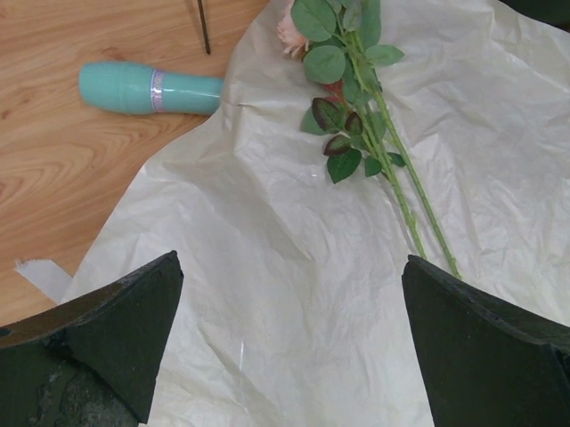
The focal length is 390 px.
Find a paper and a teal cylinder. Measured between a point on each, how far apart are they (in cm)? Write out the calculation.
Paper: pixel (531, 122), depth ≈ 38.3 cm
Teal cylinder: pixel (126, 88), depth ≈ 32.3 cm
Gap across the image ≈ 37.9 cm
Depth gap = 38.3 - 32.3 = 6.0 cm
Distance = √(gap across the image² + depth gap²) = √(37.9² + 6.0²) = 38.4 cm
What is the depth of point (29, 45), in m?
0.361
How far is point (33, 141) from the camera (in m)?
0.350
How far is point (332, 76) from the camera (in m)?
0.322
